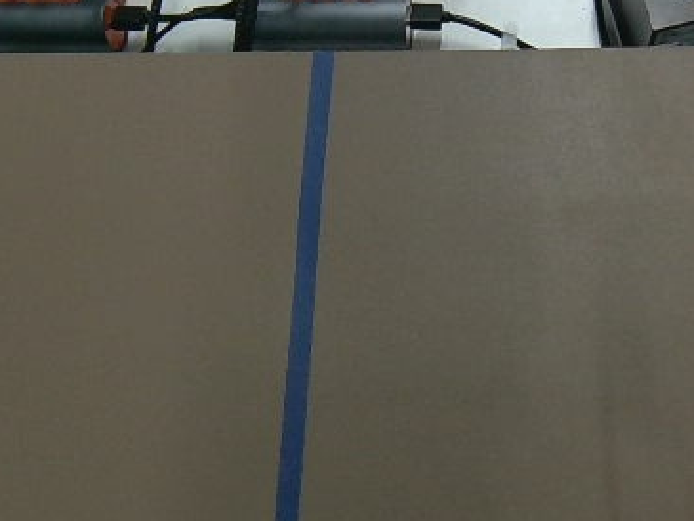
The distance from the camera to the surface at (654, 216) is 0.367m.
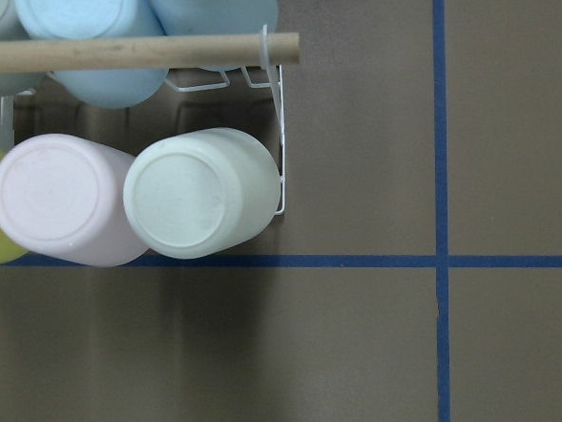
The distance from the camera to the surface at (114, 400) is 0.357m.
